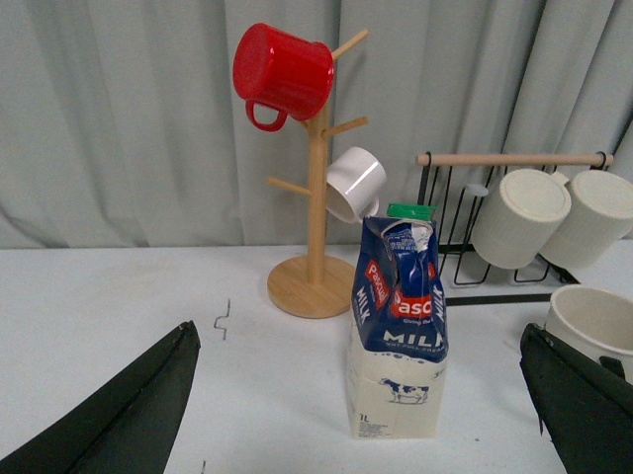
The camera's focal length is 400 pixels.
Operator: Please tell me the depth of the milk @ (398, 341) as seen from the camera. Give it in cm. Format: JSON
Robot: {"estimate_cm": 27.2}
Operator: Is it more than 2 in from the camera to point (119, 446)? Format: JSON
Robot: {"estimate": true}
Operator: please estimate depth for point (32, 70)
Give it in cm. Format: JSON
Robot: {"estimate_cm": 43.5}
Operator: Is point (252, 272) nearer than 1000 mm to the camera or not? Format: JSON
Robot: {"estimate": true}
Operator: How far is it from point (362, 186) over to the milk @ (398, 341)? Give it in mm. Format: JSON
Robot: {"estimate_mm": 231}
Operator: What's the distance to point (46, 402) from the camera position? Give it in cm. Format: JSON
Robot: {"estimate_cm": 36.9}
